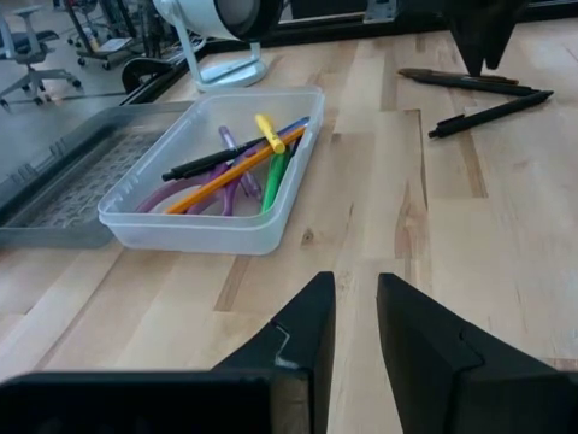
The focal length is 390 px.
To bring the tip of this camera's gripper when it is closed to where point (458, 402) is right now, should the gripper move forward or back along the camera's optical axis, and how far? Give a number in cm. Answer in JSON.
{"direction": "back", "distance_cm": 5.3}

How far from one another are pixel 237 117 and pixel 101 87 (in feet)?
10.946

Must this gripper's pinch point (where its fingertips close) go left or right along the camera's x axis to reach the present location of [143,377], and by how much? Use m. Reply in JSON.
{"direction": "left", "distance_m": 0.032}

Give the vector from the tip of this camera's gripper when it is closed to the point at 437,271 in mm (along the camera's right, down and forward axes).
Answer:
(72, 14, 124)

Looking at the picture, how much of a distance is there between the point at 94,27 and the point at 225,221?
13.944ft

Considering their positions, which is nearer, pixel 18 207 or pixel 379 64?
pixel 18 207

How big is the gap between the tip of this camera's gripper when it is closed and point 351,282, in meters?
0.134

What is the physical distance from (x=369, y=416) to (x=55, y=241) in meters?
0.274

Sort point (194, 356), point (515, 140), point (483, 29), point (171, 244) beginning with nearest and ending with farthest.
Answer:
point (194, 356) → point (171, 244) → point (515, 140) → point (483, 29)

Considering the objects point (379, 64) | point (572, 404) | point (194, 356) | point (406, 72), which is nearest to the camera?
point (572, 404)

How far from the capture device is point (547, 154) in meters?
0.300

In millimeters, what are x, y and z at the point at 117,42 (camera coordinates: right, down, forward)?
(-1523, -1553, 3605)

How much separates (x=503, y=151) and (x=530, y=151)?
2.0 centimetres

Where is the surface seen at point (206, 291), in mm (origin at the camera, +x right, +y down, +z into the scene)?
(-53, 48, 259)

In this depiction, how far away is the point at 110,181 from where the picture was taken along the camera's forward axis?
0.388 metres

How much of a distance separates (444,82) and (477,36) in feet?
0.247

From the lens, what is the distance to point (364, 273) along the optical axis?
0.799 ft

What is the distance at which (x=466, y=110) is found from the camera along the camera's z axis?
0.379 meters

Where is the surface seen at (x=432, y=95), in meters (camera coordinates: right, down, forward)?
(0.158, -0.133, 0.417)

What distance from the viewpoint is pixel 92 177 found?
401 millimetres

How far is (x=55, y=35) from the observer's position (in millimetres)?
3512

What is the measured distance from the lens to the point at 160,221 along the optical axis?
0.265 metres

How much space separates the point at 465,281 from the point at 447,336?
0.175m

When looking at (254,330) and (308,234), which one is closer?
(254,330)

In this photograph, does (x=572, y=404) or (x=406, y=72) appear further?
(x=406, y=72)

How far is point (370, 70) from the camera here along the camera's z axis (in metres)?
0.504

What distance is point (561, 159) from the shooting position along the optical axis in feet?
0.956
